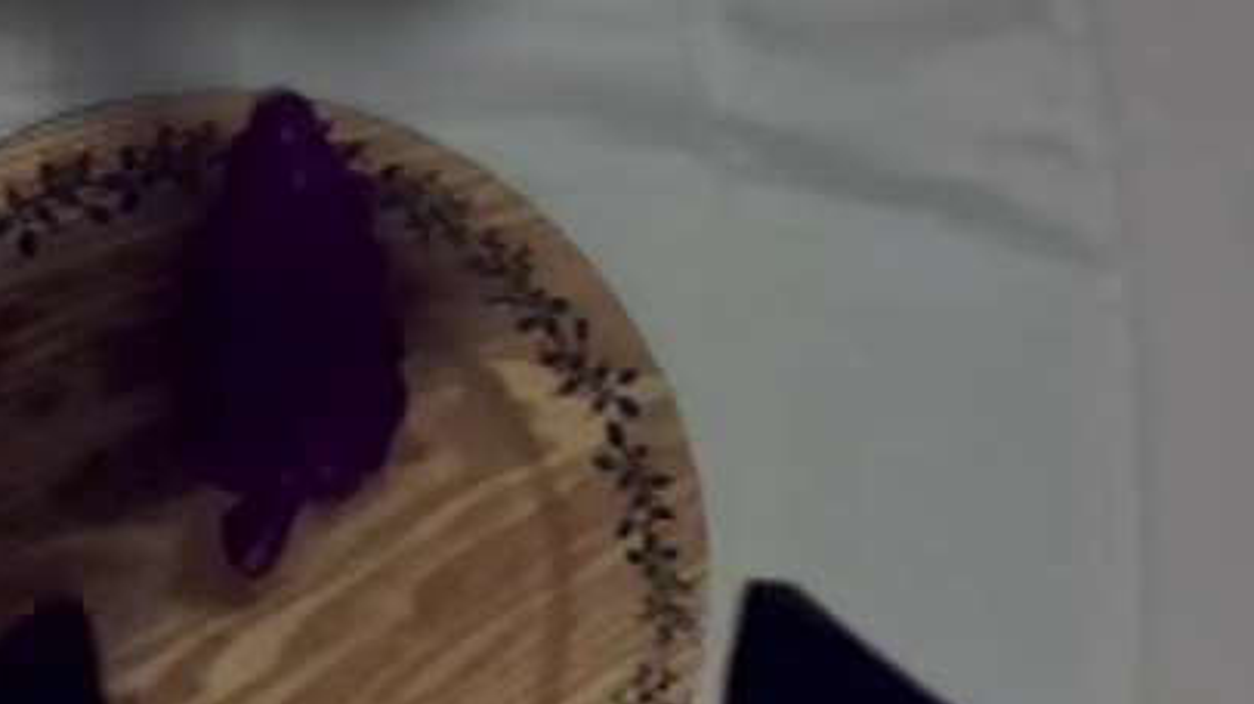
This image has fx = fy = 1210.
Q: Tell me the width of the grapes in the real world.
[A] 1.6 inches [B] 2.4 inches [C] 1.1 inches
A: [B]
Q: From the camera's point of view, which is nearer: the grapes or the board?
[A] the grapes [B] the board
A: [A]
Q: From end to end, how long is the grapes?
[A] 1.2 inches [B] 2.9 inches [C] 1.9 inches [D] 4.5 inches
A: [D]
Q: How far is it from the board at (446, 702) over to the grapes at (298, 331)?
[A] 8.9 inches [B] 25.7 inches [C] 15.1 inches [D] 5.3 inches
A: [D]
